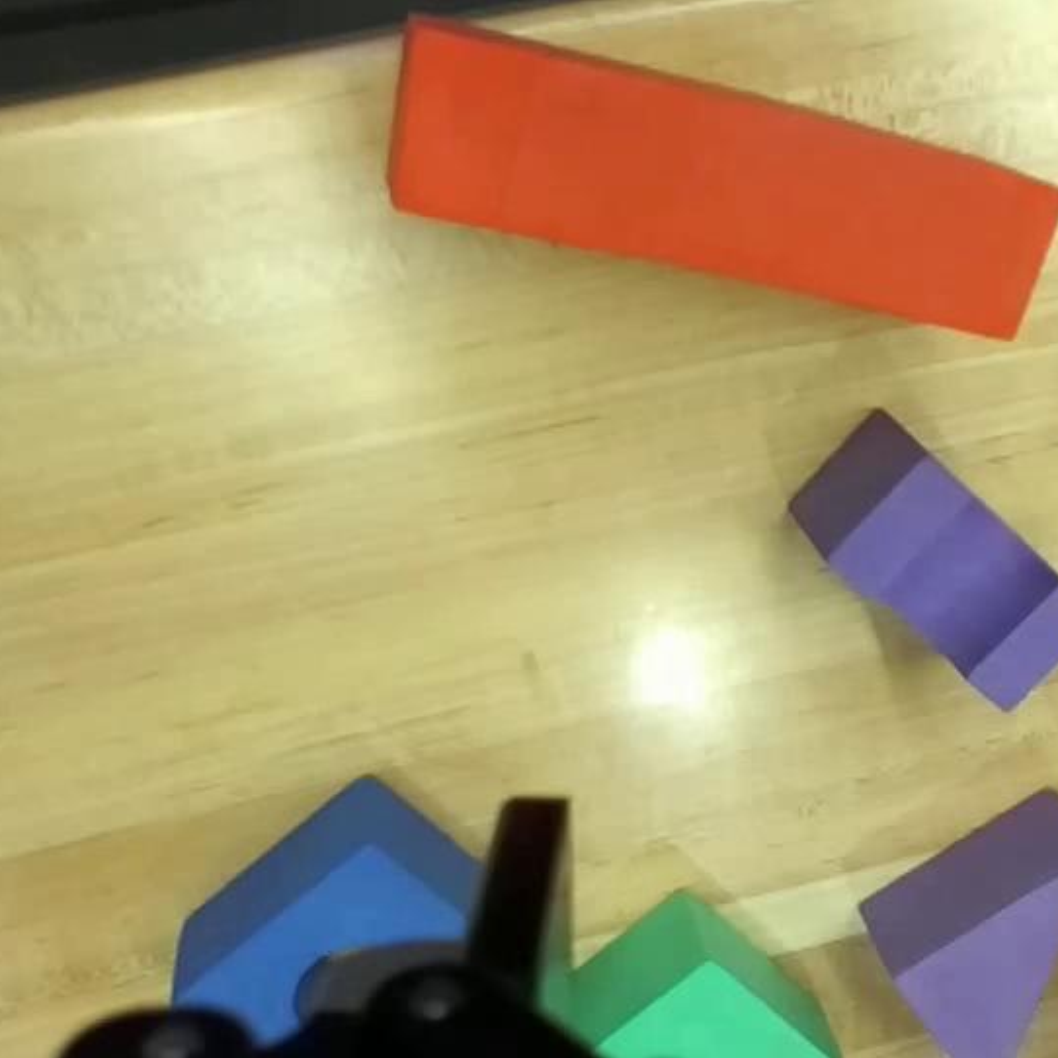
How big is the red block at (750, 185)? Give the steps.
Physical span ≈ 14.9 cm
Edges: (399, 110), (1048, 250)
Span in the image = √((1048 − 399)² + (250 − 110)²) = 664 px
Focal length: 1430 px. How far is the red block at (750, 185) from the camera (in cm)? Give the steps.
Depth = focal length × physical span ÷ span in the image = 1430 × 14.9 ÷ 664 = 32.1 cm
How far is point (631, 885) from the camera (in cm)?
44.3
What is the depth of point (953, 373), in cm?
38.4
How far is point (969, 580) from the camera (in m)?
0.388
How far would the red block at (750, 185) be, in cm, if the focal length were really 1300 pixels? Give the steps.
Depth = focal length × physical span ÷ span in the image = 1300 × 14.9 ÷ 664 = 29.2 cm
